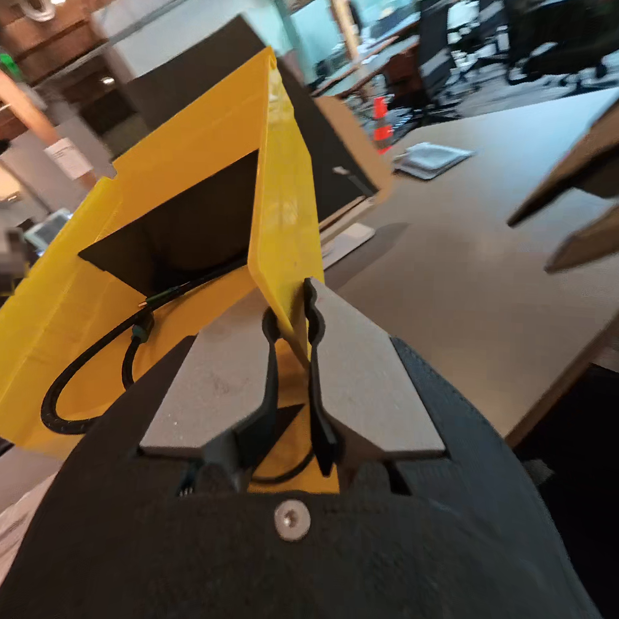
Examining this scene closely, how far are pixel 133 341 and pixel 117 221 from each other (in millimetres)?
147

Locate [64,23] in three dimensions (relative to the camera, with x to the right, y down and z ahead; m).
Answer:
(-3.677, -4.278, 4.357)

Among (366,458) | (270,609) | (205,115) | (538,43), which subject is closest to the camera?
(270,609)

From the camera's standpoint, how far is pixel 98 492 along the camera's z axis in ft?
0.182

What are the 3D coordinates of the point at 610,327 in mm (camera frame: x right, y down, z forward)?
(301, 17, 324)

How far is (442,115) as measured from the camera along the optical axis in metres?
3.076

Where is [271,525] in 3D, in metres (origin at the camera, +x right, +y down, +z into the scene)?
(-0.006, 0.035, 0.050)

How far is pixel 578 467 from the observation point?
397 mm

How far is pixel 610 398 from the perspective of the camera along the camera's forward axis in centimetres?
42.6

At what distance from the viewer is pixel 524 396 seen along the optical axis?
1.011ft

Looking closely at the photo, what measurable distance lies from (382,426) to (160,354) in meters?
0.211

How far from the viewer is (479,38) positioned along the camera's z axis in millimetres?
3084

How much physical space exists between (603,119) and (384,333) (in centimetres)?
21.4

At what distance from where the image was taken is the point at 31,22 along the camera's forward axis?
414.0cm

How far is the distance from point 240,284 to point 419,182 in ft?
2.125

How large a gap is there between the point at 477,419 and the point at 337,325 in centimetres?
4.5

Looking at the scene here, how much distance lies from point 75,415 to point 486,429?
0.231 meters

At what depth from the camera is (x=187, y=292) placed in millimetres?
269

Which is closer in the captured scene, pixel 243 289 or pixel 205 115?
pixel 243 289

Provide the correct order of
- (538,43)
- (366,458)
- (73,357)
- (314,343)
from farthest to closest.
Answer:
(538,43) > (73,357) > (314,343) > (366,458)

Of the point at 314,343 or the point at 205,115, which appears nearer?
the point at 314,343

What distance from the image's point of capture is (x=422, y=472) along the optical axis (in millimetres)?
62

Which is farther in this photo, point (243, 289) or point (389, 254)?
point (389, 254)
